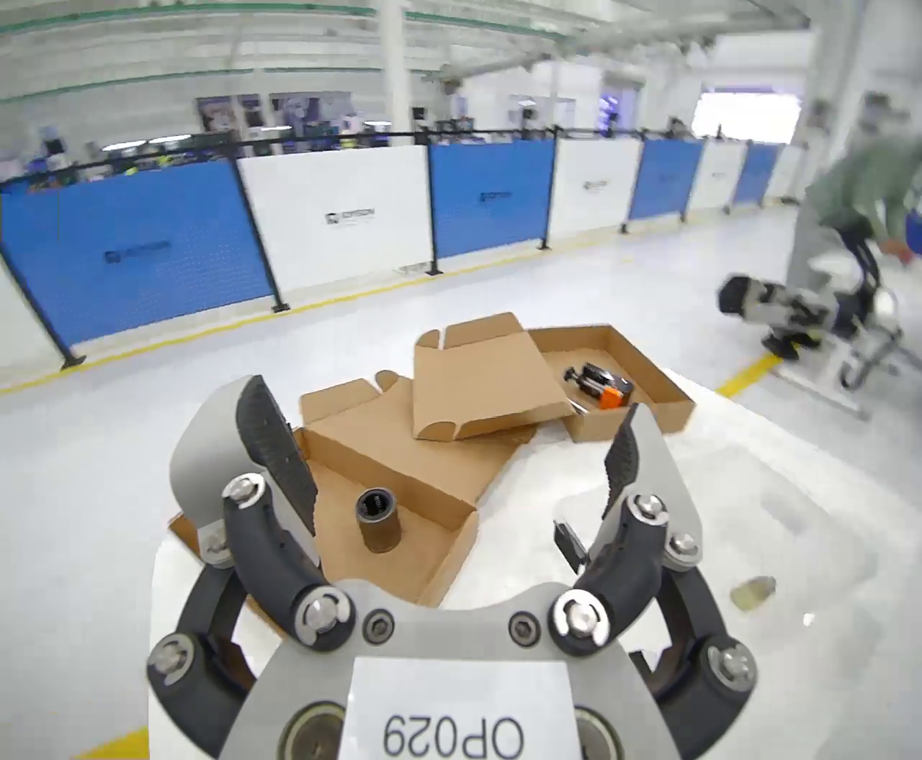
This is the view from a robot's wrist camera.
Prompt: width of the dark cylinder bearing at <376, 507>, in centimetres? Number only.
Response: 4.6

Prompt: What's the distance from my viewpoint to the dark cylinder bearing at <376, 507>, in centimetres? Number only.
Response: 43.9

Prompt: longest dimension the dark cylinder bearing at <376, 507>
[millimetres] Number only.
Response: 81

